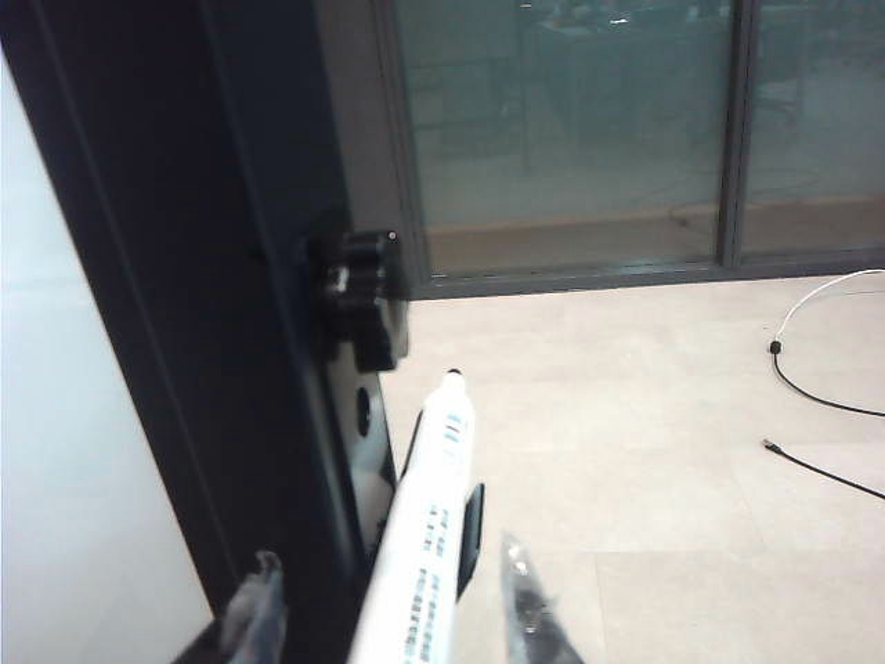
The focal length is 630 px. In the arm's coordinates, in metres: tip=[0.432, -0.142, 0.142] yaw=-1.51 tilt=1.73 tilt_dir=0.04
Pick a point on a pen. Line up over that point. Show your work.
Pen: pixel (422, 540)
Spot straight below the gripper: (395, 599)
Error right in the image: about 0.003 m
Error up in the image: about 0.014 m
Image right, in the arm's axes = (cos(yaw), sin(yaw)) = (cos(-1.51), sin(-1.51)) = (0.061, -0.998)
Image up, in the arm's axes = (-sin(yaw), cos(yaw)) = (0.998, 0.061)
Move = error right * image right + error up * image up = 0.003 * (0.061, -0.998) + 0.014 * (0.998, 0.061) = (0.014, -0.002) m
New position = tip + move = (0.432, -0.142) + (0.014, -0.002) = (0.446, -0.144) m
Length of the move = sqrt(0.014^2 + (-0.002)^2) = 0.014 m
Already lined up (within 0.02 m)? 0.014 < 0.02, so yes
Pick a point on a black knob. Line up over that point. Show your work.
Black knob: pixel (353, 270)
Spot straight below the gripper: (395, 599)
Error right in the image: about 0.000 m
Error up in the image: about 0.009 m
Image right, in the arm's axes = (cos(yaw), sin(yaw)) = (cos(-1.51), sin(-1.51)) = (0.061, -0.998)
Image up, in the arm's axes = (-sin(yaw), cos(yaw)) = (0.998, 0.061)
Move = error right * image right + error up * image up = 0.000 * (0.061, -0.998) + 0.009 * (0.998, 0.061) = (0.009, 0.001) m
New position = tip + move = (0.432, -0.142) + (0.009, 0.001) = (0.441, -0.141) m
Length of the move = sqrt(0.009^2 + 0.001^2) = 0.009 m
Already lined up (within 0.02 m)? 0.009 < 0.02, so yes
